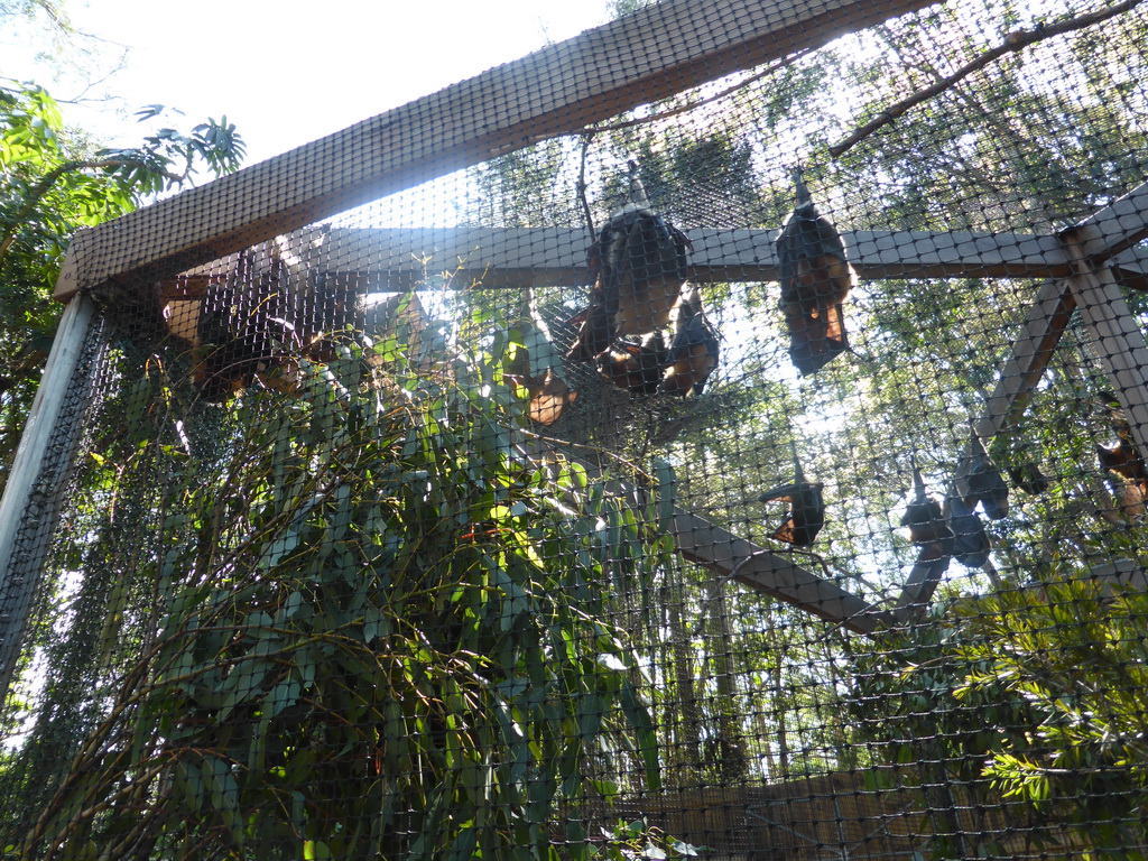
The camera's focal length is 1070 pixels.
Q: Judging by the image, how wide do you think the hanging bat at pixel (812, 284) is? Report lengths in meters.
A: Close to 0.101 m.
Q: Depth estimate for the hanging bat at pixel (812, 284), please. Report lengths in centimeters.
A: Roughly 148.3 cm from the viewpoint.
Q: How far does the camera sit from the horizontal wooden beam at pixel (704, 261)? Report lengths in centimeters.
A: 154.0 cm from the camera.
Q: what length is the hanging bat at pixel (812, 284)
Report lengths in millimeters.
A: Roughly 286 mm at its longest.
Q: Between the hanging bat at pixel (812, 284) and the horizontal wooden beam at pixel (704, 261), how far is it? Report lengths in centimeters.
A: 15.9 cm or so.
